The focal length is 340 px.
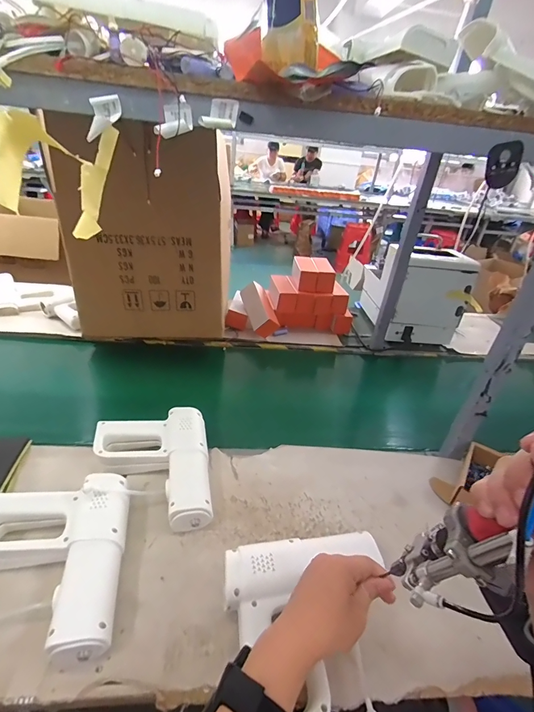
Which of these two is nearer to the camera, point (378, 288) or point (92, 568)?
point (92, 568)

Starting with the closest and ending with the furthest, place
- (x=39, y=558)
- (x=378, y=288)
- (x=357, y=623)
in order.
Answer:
(x=357, y=623) → (x=39, y=558) → (x=378, y=288)

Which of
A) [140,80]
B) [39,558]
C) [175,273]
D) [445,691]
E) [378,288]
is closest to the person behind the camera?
[140,80]

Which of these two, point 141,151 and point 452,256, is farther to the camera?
point 452,256

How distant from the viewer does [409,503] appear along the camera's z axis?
1.997ft

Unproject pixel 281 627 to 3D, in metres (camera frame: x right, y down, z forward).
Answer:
(0.013, 0.239, 0.303)

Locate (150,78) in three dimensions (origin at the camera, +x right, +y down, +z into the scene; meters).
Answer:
(-0.122, -0.291, 0.361)

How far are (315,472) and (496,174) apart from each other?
53.0cm

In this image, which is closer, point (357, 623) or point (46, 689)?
point (357, 623)

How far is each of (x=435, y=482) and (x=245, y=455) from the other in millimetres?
360

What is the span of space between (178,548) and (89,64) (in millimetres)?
605

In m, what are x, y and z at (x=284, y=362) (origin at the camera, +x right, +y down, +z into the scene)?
(0.063, 0.024, 1.248)

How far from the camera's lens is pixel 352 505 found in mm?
586

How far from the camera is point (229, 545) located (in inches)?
20.09

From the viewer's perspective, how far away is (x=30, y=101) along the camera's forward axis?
0.380 m

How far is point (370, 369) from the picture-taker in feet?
4.006

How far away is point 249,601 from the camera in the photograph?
0.409 metres

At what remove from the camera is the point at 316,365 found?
4.065 ft

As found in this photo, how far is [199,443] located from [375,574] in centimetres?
33.7

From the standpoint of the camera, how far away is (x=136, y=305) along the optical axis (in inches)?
34.56

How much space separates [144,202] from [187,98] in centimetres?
42.7

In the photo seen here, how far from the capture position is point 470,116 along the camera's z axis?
0.417 m

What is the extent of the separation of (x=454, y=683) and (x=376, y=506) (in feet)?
0.758
